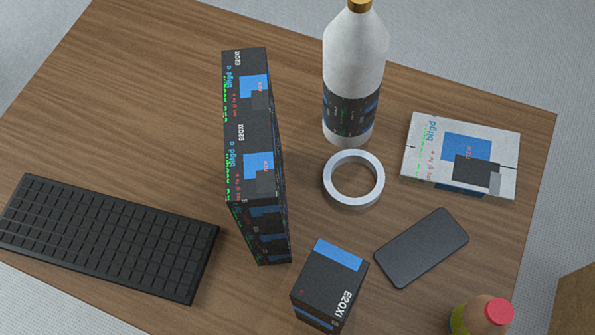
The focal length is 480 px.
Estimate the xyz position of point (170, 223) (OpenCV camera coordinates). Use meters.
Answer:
(-0.202, 0.089, 0.766)

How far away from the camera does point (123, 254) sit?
29.56 inches

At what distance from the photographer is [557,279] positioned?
1471mm

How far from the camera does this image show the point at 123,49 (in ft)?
3.085

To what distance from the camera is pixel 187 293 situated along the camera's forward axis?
28.37 inches

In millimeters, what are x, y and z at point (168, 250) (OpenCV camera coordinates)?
(-202, 129, 747)

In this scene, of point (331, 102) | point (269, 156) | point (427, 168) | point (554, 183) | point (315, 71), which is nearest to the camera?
point (269, 156)

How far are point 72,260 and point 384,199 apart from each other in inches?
19.87

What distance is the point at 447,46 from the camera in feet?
6.101

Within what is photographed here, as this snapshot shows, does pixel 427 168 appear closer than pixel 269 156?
No

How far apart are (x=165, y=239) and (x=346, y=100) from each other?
1.170ft

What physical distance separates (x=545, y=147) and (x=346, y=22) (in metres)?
0.446

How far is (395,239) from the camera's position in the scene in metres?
0.747

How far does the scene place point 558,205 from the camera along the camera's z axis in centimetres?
157.1

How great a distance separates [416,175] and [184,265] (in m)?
0.393

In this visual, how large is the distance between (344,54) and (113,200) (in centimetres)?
45.1

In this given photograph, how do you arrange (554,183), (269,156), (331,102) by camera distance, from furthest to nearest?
1. (554,183)
2. (331,102)
3. (269,156)

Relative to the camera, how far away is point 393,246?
74.2cm

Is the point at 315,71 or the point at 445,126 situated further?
the point at 315,71

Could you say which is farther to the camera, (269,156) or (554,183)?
(554,183)

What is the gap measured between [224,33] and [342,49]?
1.339 ft

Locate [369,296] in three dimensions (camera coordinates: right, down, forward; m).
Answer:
(0.108, 0.193, 0.721)

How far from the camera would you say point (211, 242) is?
75.2 centimetres
